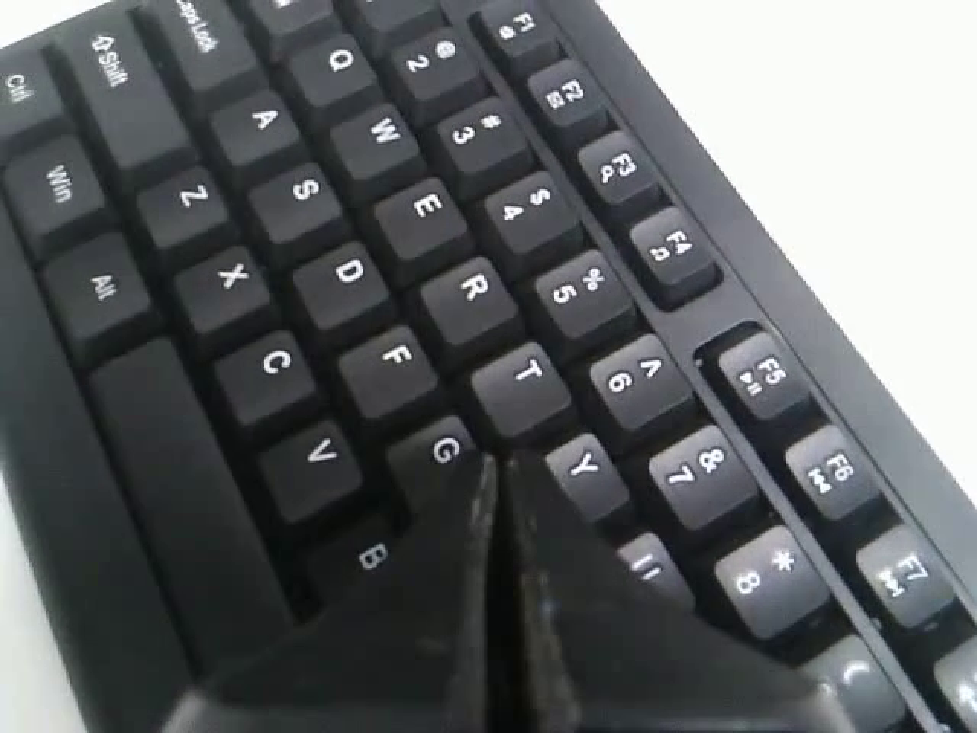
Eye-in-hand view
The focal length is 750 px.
Query: From the fingertips, how would one move along the gripper's axes to arrive at the keyboard at column 333, row 248?
Result: left: 3 cm, up: 4 cm, forward: 4 cm
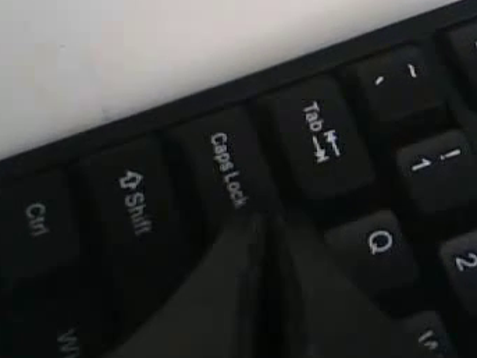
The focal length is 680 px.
Query: From the fingertips, how would one move along the gripper's axes to arrive at the keyboard at column 456, row 153?
Result: right: 4 cm, up: 2 cm, forward: 2 cm
